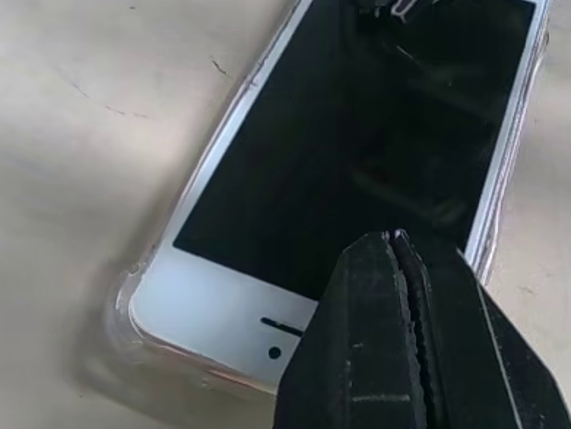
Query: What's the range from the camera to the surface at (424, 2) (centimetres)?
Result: 13.3 centimetres
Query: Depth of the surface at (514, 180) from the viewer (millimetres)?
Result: 121 millimetres
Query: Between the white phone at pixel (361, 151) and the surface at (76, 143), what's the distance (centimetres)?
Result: 5.8 centimetres
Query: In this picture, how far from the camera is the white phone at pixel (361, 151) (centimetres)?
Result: 12.1 centimetres
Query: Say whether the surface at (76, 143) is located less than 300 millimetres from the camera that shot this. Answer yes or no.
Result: yes
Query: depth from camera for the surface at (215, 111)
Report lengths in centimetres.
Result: 12.6 centimetres
